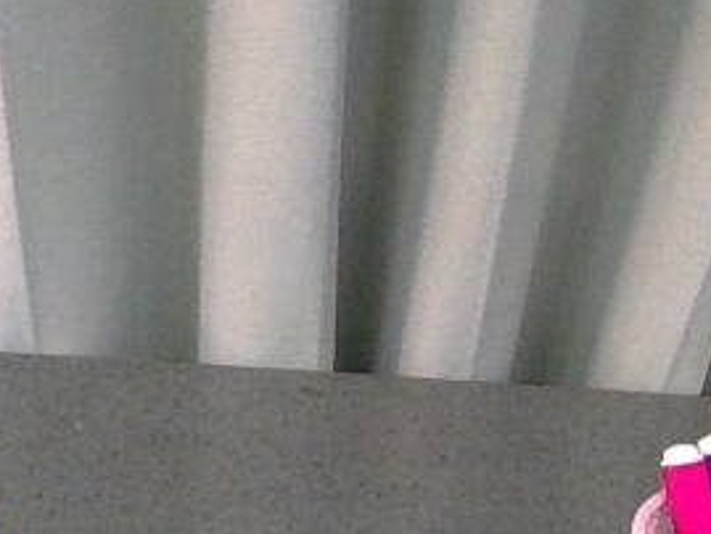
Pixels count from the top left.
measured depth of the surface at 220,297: 653 mm
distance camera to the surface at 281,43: 574 mm
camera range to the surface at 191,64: 613 mm
